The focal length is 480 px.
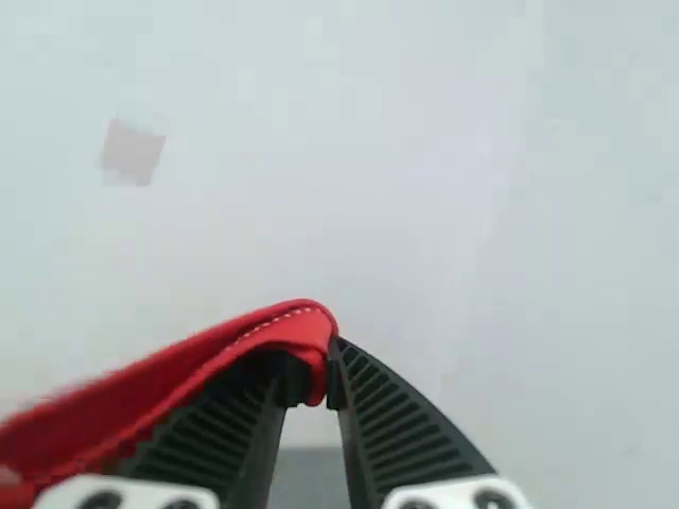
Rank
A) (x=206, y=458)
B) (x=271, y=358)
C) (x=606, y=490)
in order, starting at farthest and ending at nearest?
(x=606, y=490) > (x=271, y=358) > (x=206, y=458)

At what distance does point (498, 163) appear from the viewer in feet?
2.246

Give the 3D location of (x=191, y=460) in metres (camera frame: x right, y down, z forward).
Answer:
(-0.024, 0.035, 0.081)

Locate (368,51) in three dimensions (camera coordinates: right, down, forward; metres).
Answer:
(0.040, -0.238, 0.577)

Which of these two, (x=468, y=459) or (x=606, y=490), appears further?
(x=606, y=490)

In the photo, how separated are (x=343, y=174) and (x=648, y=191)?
0.345m

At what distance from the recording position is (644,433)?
500mm

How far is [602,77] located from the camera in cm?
58.3

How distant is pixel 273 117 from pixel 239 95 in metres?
0.045

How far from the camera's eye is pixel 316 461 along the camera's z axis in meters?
0.660

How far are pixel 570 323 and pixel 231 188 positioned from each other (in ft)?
1.441

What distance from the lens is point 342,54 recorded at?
568 mm

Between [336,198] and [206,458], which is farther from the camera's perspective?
[336,198]

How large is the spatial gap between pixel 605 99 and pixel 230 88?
44.1cm

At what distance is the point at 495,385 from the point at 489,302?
0.116 m

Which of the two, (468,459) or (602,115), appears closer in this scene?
(468,459)

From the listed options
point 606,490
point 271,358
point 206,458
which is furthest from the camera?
point 606,490

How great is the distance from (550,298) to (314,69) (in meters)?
0.407

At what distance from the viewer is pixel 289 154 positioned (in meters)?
0.584

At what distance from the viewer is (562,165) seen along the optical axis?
0.618 meters

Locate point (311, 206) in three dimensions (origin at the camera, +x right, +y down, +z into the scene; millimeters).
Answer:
(-31, -57, 616)

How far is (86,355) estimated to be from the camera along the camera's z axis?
1.881ft

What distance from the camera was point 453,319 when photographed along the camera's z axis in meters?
0.746
